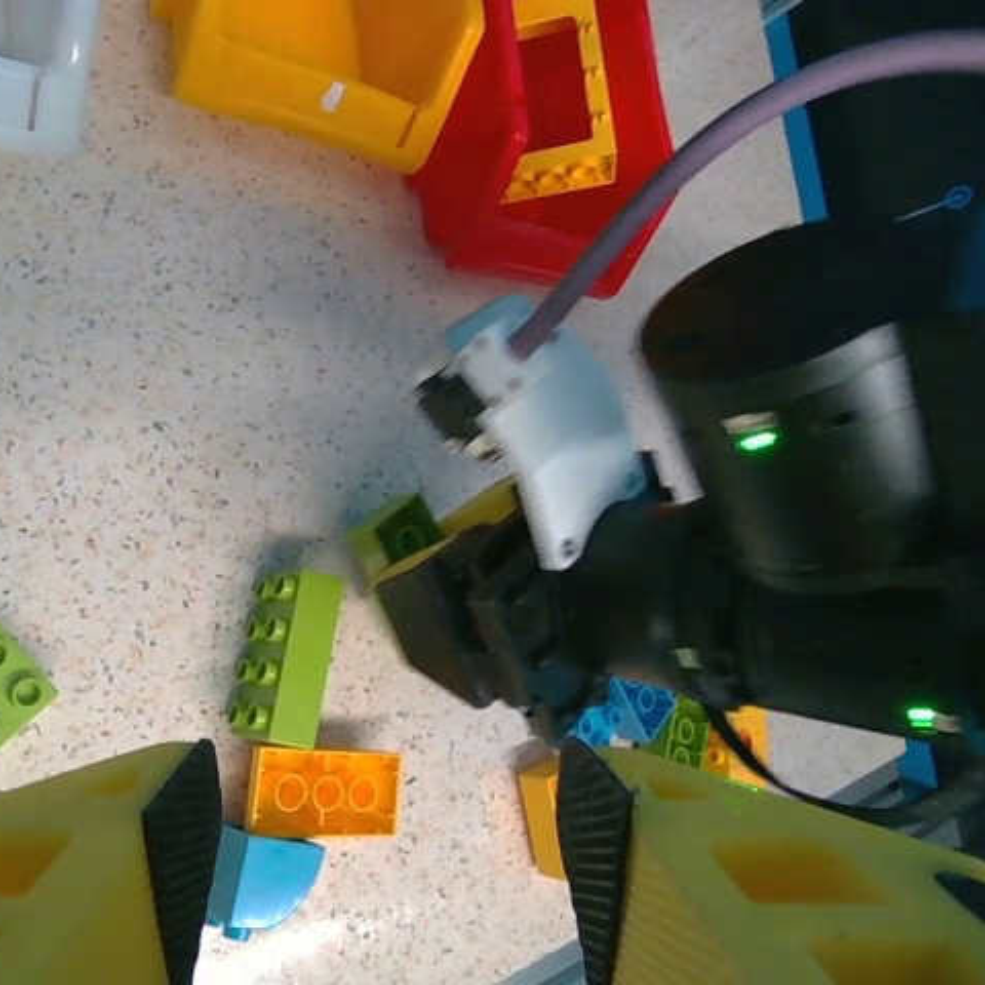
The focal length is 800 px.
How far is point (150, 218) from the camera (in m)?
0.320
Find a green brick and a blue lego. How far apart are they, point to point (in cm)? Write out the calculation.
Green brick: at (278, 702), depth ≈ 28.3 cm
Blue lego: at (263, 883), depth ≈ 26.9 cm
Difference across the image ≈ 5.8 cm
Depth difference = 28.3 - 26.9 = 1.4 cm
Straight-line distance = √(difference across the image² + depth difference²) = √(5.8² + 1.4²) = 6.0 cm
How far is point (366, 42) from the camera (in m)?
0.392
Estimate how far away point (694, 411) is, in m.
0.158
